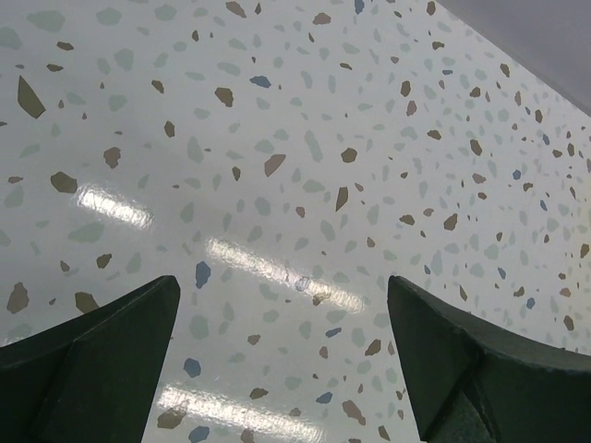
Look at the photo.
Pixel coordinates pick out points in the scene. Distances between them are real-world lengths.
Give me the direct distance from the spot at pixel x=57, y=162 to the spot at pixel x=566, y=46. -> 0.592 meters
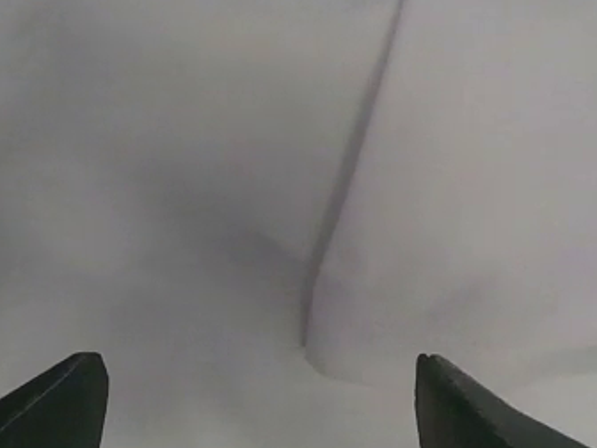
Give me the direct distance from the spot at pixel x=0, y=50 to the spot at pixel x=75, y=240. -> 0.048 meters
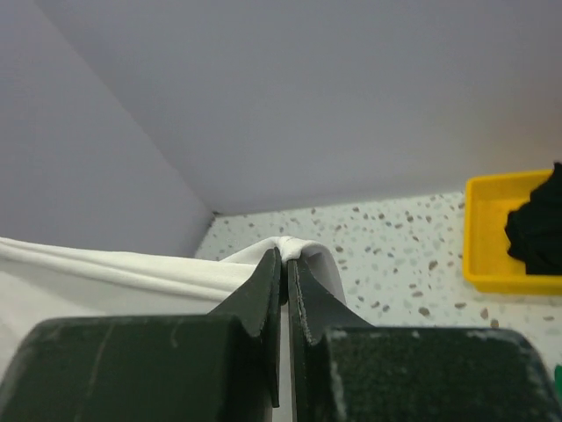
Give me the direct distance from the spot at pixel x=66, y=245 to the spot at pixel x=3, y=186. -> 0.178 meters
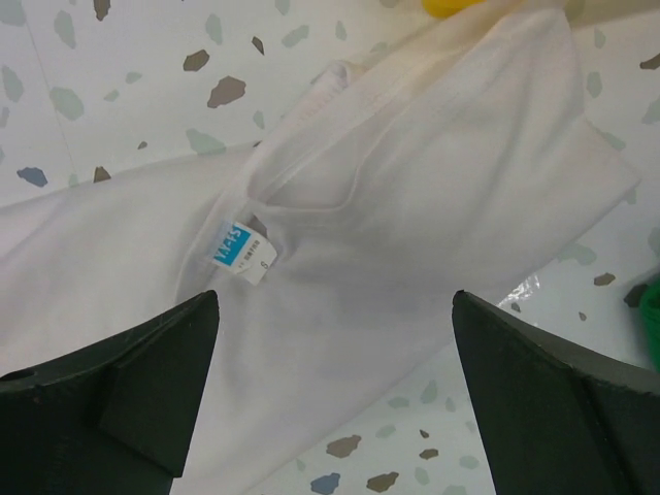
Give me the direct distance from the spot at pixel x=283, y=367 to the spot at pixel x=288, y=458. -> 0.055 meters
